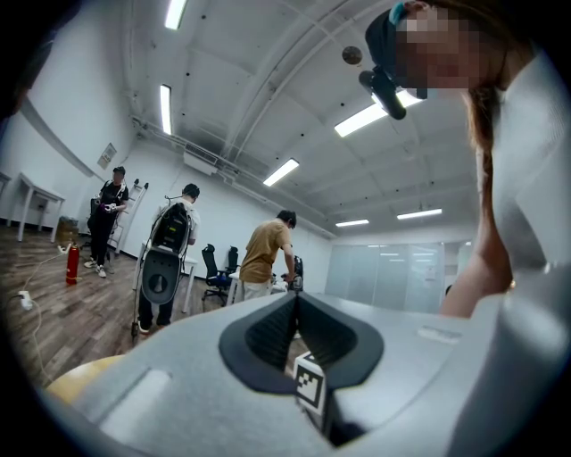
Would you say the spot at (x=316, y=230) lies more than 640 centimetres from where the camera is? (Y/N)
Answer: N
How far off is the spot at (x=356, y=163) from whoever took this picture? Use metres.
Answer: Roughly 2.671 metres
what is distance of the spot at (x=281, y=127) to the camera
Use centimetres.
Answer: Roughly 220.8 centimetres
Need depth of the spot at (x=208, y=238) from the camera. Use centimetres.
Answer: Roughly 293.2 centimetres
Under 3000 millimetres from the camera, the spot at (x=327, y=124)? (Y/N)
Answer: Y
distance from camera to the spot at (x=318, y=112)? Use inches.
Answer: Roughly 70.7 inches
